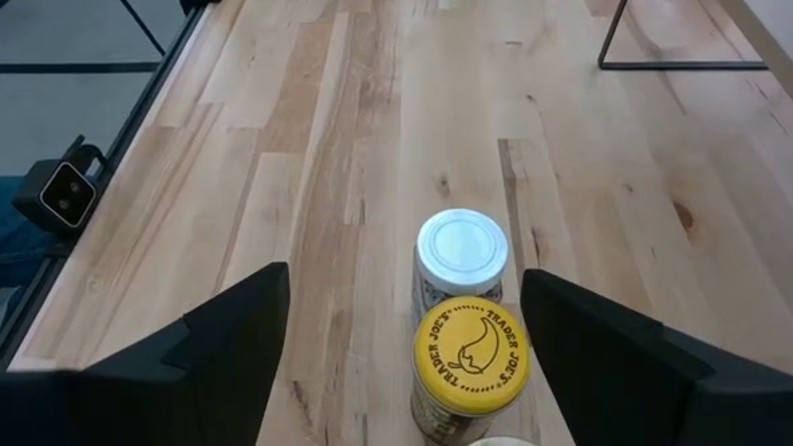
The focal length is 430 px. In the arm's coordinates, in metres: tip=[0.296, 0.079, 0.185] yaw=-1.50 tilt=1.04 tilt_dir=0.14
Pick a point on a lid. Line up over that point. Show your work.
Lid: pixel (470, 350)
Spot straight below the gripper: (417, 441)
Error right in the picture ≈ 0.024 m
Error up in the picture ≈ 0.014 m
Picture right, in the arm's axes = (cos(yaw), sin(yaw)) = (cos(-1.50), sin(-1.50)) = (0.071, -0.997)
Picture up, in the arm's axes = (-sin(yaw), cos(yaw)) = (0.997, 0.071)
Move = error right × picture right + error up × picture up = 0.024 × (0.071, -0.997) + 0.014 × (0.997, 0.071) = (0.016, -0.023) m
New position = tip + move = (0.296, 0.079) + (0.016, -0.023) = (0.312, 0.056) m
Distance to move = √(0.016² + (-0.023)²) = 0.028 m
Already lined up (within 0.02 m)? 0.028 ≥ 0.02, so no
